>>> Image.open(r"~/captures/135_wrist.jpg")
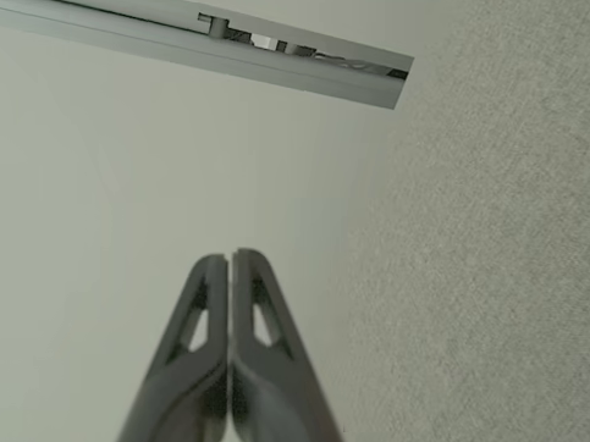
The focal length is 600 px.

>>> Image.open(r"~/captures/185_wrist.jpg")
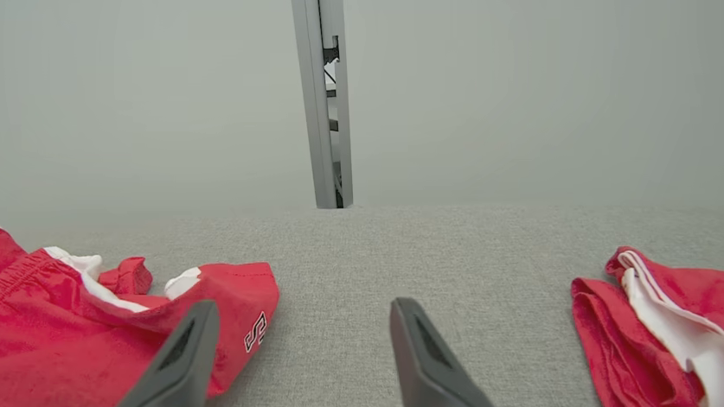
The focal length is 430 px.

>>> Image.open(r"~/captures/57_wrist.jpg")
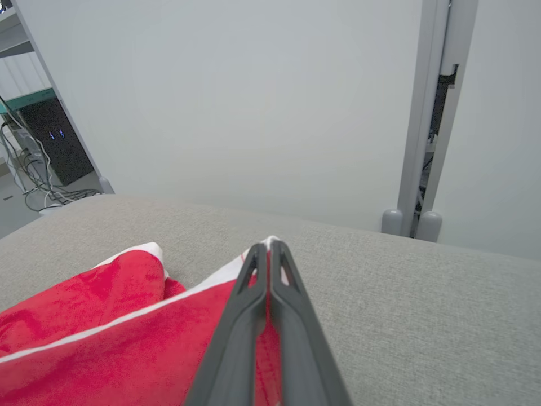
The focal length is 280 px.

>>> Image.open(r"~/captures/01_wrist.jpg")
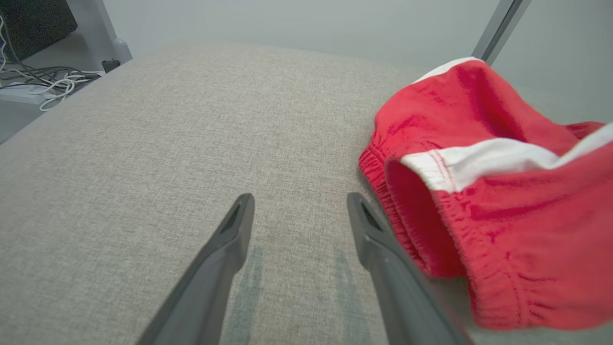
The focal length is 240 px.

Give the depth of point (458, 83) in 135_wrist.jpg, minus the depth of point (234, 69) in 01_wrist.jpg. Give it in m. 0.043
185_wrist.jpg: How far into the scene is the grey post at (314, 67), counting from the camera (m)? 0.633
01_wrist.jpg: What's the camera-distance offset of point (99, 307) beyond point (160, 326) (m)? 0.060
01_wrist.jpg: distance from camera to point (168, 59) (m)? 0.299
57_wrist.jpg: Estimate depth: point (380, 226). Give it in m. 0.592
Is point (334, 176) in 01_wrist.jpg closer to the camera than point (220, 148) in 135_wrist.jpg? Yes.
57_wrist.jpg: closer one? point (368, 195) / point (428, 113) point (428, 113)
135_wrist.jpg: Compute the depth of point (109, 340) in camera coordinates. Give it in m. 0.811
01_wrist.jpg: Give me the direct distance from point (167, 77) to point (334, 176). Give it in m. 0.226
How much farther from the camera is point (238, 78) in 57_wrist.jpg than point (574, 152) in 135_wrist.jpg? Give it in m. 0.323
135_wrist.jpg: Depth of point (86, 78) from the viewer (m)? 0.612
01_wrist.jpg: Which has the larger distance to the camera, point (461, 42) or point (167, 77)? point (461, 42)
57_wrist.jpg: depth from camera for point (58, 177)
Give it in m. 1.311
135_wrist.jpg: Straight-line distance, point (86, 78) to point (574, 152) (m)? 0.519
